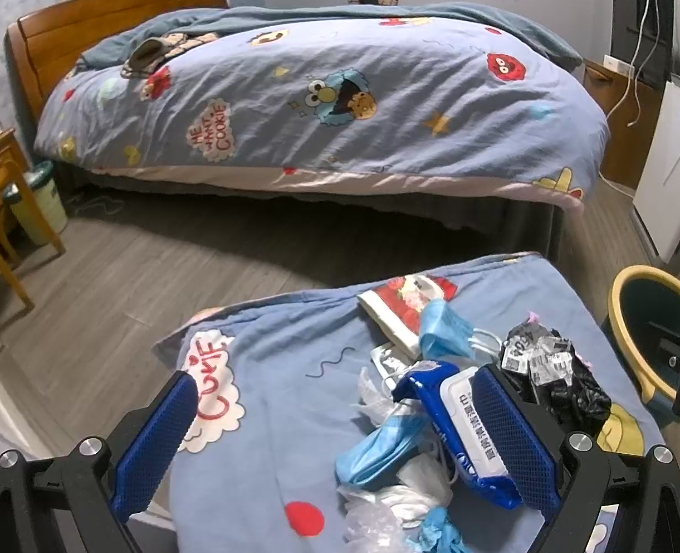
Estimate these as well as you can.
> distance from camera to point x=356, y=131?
Maybe 61 cm.
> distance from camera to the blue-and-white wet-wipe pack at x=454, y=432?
Maybe 23 cm.
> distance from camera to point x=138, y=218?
Maybe 106 cm.
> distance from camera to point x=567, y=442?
Maybe 6 cm.
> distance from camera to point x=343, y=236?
Maybe 90 cm.
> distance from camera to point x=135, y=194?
Maybe 119 cm.
